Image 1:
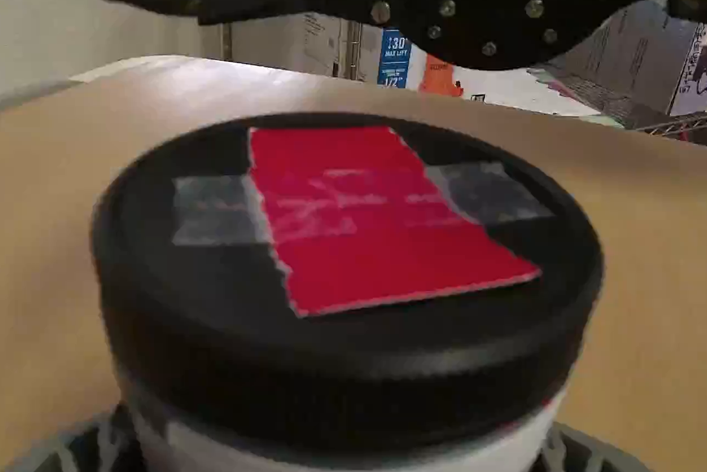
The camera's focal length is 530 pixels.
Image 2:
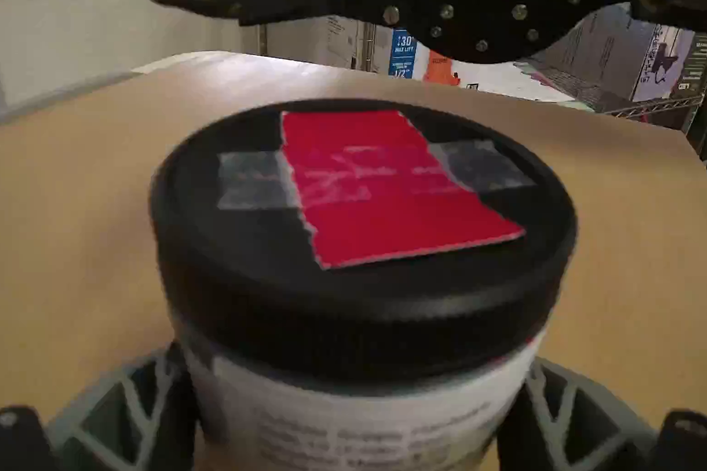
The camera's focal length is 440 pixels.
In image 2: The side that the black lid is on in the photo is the left.
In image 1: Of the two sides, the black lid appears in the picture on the left.
